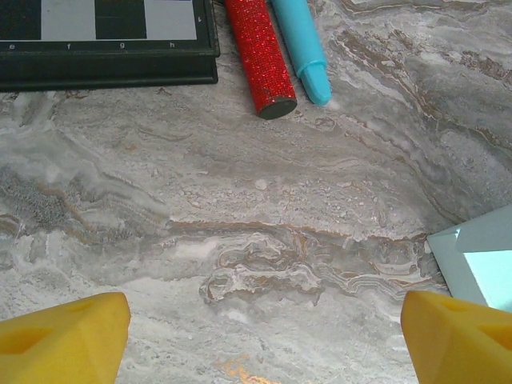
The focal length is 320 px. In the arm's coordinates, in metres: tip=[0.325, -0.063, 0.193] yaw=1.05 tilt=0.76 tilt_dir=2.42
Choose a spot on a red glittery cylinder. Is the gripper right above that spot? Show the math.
Red glittery cylinder: pixel (273, 92)
Spot straight below the gripper: (225, 295)
Offset right in the image ≈ 0.033 m
Offset up in the image ≈ 0.171 m
Image right, in the arm's axes = (cos(yaw), sin(yaw)) = (cos(1.05), sin(1.05)) = (0.498, 0.867)
Image up, in the arm's axes = (-sin(yaw), cos(yaw)) = (-0.867, 0.498)
Move = offset right · image right + offset up · image up = 0.033 · (0.498, 0.867) + 0.171 · (-0.867, 0.498) = (-0.132, 0.114) m
Target = tip + move = (0.325, -0.063) + (-0.132, 0.114) = (0.193, 0.051) m
Distance to move = √((-0.132)² + 0.114²) = 0.174 m
Lined up (within 0.02 m)? 0.174 ≥ 0.02, so no
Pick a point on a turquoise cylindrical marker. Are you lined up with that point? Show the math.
Turquoise cylindrical marker: pixel (294, 16)
Spot straight below the gripper: (225, 295)
Offset right in the image ≈ 0.056 m
Offset up in the image ≈ 0.263 m
Image right, in the arm's axes = (cos(yaw), sin(yaw)) = (cos(1.05), sin(1.05)) = (0.498, 0.867)
Image up, in the arm's axes = (-sin(yaw), cos(yaw)) = (-0.867, 0.498)
Move = offset right · image right + offset up · image up = 0.056 · (0.498, 0.867) + 0.263 · (-0.867, 0.498) = (-0.200, 0.180) m
Target = tip + move = (0.325, -0.063) + (-0.200, 0.180) = (0.125, 0.117) m
Distance to move = √((-0.200)² + 0.180²) = 0.269 m
Lined up (within 0.02 m)? 0.269 ≥ 0.02, so no
